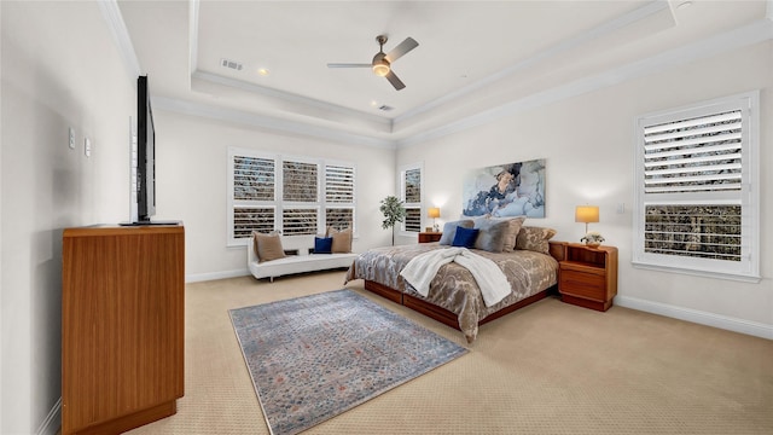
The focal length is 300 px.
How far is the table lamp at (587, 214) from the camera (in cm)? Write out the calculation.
Opposite edges: (575, 214), (599, 214)
True size: about 30.9 cm
Apparent size = 599 - 575 = 24 px
Depth = focal length * true size / apparent size = 300 * 30.9 / 24 = 386.2 cm
